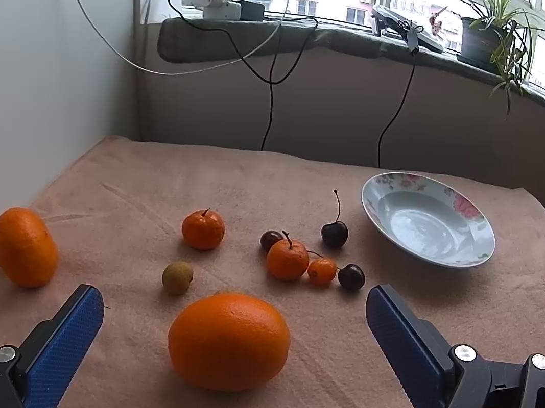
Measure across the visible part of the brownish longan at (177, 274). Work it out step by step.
Actual span ≈ 2.8 cm
Edges: (177, 261), (177, 295)
Span in the image = 295 - 261 = 34 px
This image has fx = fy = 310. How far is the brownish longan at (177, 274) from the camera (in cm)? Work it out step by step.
Depth = focal length × actual span / span in the image = 310 × 2.8 / 34 = 25.5 cm
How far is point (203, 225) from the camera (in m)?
0.290
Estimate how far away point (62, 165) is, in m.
0.392
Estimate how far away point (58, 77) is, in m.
0.345
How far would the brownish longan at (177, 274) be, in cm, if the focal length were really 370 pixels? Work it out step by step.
Depth = focal length × actual span / span in the image = 370 × 2.8 / 34 = 30.5 cm
